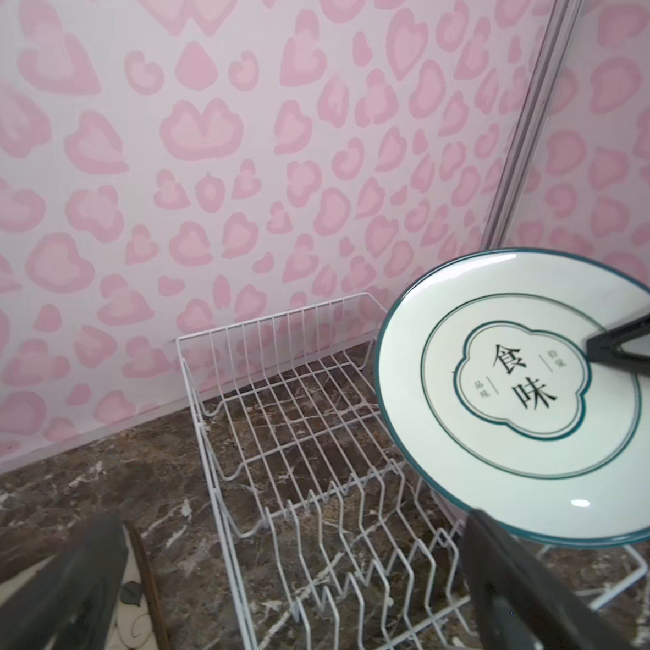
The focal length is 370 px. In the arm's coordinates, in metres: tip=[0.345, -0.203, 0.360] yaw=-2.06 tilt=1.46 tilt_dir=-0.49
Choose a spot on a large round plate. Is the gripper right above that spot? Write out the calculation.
Large round plate: at (588, 451)
Spot straight below the gripper: below the image
Gap right in the image ≈ 0.186 m
Gap up in the image ≈ 0.095 m
Image right, in the arm's axes = (cos(yaw), sin(yaw)) = (cos(-2.06), sin(-2.06)) = (-0.470, -0.883)
Image up, in the arm's axes = (-sin(yaw), cos(yaw)) = (0.883, -0.470)
Move = gap right × image right + gap up × image up = 0.186 × (-0.470, -0.883) + 0.095 × (0.883, -0.470) = (-0.004, -0.209) m
New position = tip + move = (0.345, -0.203) + (-0.004, -0.209) = (0.341, -0.412) m
Length of the move = √((-0.004)² + (-0.209)²) = 0.209 m
Lined up (within 0.02 m)? 0.209 ≥ 0.02, so no
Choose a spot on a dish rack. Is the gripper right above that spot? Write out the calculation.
Dish rack: at (339, 532)
Spot straight below the gripper: below the image
Gap right in the image ≈ 0.065 m
Gap up in the image ≈ 0.185 m
Image right, in the arm's axes = (cos(yaw), sin(yaw)) = (cos(-2.06), sin(-2.06)) = (-0.470, -0.883)
Image up, in the arm's axes = (-sin(yaw), cos(yaw)) = (0.883, -0.470)
Move = gap right × image right + gap up × image up = 0.065 × (-0.470, -0.883) + 0.185 × (0.883, -0.470) = (0.133, -0.144) m
New position = tip + move = (0.345, -0.203) + (0.133, -0.144) = (0.478, -0.347) m
Length of the move = √(0.133² + (-0.144)²) = 0.196 m
Lined up (within 0.02 m)? 0.196 ≥ 0.02, so no
